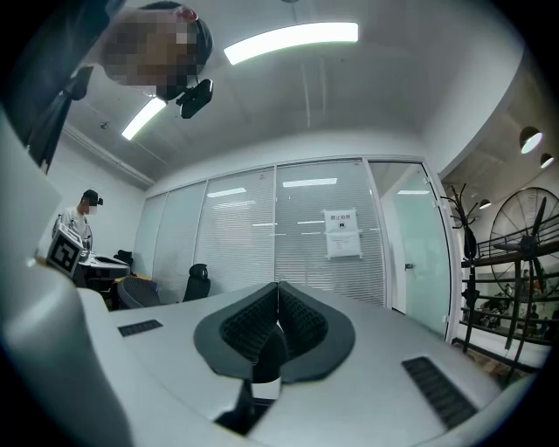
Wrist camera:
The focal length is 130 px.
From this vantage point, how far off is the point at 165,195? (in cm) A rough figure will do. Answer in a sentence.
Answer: The distance from the camera to the point at 165,195 is 200 cm.
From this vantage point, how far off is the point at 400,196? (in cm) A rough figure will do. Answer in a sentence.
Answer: The distance from the camera to the point at 400,196 is 114 cm.
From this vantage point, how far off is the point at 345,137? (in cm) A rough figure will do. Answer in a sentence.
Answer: The distance from the camera to the point at 345,137 is 143 cm.
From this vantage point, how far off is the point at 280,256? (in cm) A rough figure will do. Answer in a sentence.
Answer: The distance from the camera to the point at 280,256 is 122 cm.
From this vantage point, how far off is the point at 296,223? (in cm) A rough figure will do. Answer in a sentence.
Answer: The distance from the camera to the point at 296,223 is 127 cm.
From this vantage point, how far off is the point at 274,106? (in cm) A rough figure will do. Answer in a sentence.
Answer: The distance from the camera to the point at 274,106 is 171 cm.
